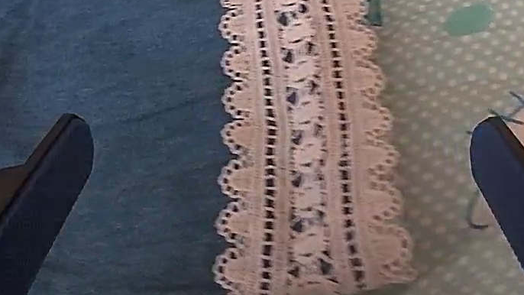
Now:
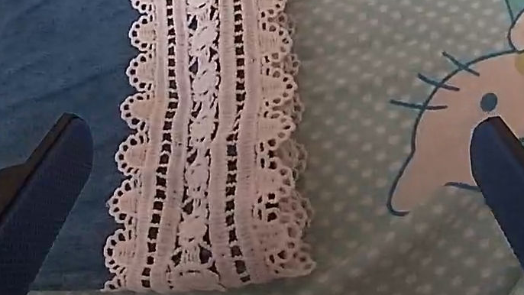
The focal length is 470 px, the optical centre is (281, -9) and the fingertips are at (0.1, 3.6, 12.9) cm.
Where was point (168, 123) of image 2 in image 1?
[270, 149]
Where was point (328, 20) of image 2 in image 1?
[408, 58]
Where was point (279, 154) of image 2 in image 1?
[388, 178]
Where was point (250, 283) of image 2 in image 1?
[364, 289]
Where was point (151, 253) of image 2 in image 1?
[267, 268]
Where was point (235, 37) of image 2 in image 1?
[334, 72]
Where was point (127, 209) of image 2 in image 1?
[238, 229]
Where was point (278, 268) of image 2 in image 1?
[390, 275]
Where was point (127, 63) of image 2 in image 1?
[221, 90]
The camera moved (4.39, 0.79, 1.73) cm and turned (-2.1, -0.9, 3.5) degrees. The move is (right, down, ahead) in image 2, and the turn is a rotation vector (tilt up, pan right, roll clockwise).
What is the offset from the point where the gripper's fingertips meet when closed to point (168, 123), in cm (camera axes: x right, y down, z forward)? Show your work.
Match in image 1: (270, 149)
Lens distortion: small
With the camera's turn undone = (270, 149) rotated by (2.1, 0.9, -3.5) degrees = (286, 130)
Shift in x = 286 - 168 = 118 px
Pixels from centre = 286 - 281 = 5 px
Depth = (focal length * move right - pixels from centre * move ahead) / shift = (470 * 4.39 - 5 * 1.73) / 118 = (2063.3 - 8.65) / 118 = 2054.65 / 118 = 17.4 cm
Right of the camera: about -4.4 cm
Down from the camera: about 5.1 cm
Offset = (right, down, depth) - fingertips = (-4.4, 5.1, 17.4) - (0.1, 3.6, 12.9) = (-4.5, 1.5, 4.5) cm
Between the fingers? no
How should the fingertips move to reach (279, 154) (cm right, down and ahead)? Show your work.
Match in image 1: (388, 178)
Lens distortion: too large to triangulate
Depth: about 13.8 cm
Right of the camera: about -0.1 cm
Down from the camera: about 5.0 cm
Offset = (right, down, depth) - fingertips = (-0.1, 5.0, 13.8) - (0.1, 3.6, 12.9) = (-0.2, 1.4, 0.9) cm
Between the fingers? maybe
